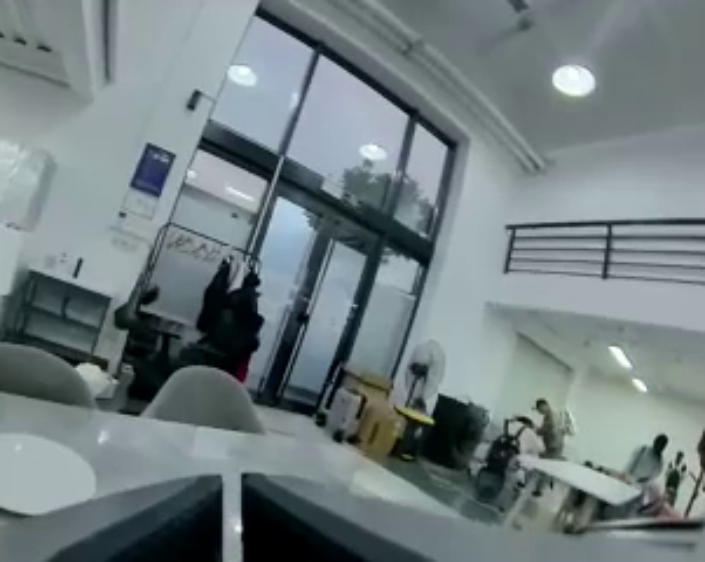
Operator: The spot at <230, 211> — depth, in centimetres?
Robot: 346.8 centimetres.
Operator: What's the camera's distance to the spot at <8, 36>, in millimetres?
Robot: 1710 millimetres.
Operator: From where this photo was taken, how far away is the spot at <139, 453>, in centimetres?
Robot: 42.2 centimetres.
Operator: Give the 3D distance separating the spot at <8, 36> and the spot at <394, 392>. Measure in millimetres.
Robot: 5822 millimetres.
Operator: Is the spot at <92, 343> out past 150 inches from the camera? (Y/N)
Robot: N.
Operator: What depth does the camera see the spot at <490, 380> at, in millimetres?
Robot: 5724 millimetres.
